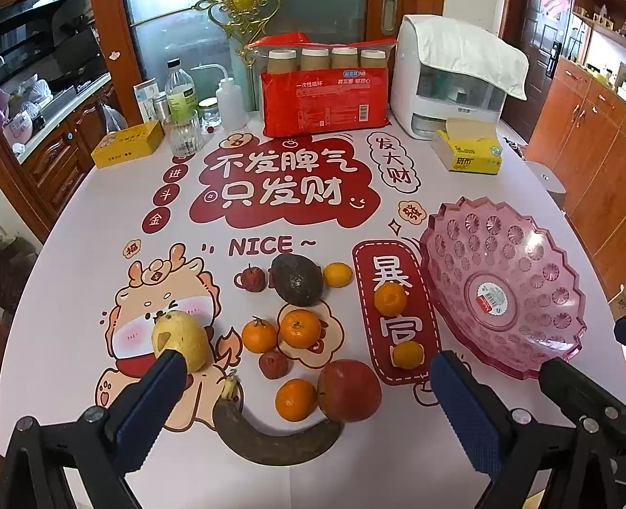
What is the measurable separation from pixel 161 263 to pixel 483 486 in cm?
52.9

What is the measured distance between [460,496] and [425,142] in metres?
0.671

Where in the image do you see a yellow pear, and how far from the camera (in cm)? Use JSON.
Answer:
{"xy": [181, 340], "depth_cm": 26.7}

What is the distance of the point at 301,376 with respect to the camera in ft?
0.994

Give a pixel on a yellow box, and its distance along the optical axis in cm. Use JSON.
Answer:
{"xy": [127, 144], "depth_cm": 56.1}

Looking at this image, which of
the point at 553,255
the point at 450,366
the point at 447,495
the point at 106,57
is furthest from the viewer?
the point at 106,57

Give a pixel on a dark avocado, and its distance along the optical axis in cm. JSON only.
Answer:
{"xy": [296, 280], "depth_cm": 33.0}

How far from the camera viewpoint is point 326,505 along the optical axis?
0.213 metres

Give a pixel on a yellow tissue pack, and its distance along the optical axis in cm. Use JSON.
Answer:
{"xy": [470, 151], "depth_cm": 50.7}

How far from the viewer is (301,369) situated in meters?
0.308

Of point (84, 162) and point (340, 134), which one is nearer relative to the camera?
point (340, 134)

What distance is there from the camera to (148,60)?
0.560 metres

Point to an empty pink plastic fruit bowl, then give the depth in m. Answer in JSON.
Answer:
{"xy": [503, 288], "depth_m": 0.366}

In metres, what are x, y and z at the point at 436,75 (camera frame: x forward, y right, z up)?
(0.478, 0.255, 0.372)

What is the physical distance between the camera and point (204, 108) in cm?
61.8

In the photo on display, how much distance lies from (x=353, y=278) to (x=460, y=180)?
0.337 metres

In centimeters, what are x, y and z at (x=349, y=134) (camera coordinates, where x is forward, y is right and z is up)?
(61.8, 8.3, 27.3)

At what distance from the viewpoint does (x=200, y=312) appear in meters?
0.350

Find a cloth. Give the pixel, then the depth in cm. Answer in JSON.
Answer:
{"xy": [460, 48], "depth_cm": 41.7}

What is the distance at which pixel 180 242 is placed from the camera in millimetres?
422

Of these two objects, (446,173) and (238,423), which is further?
(446,173)

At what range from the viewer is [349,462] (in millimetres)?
243

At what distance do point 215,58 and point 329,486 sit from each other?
88.0 centimetres
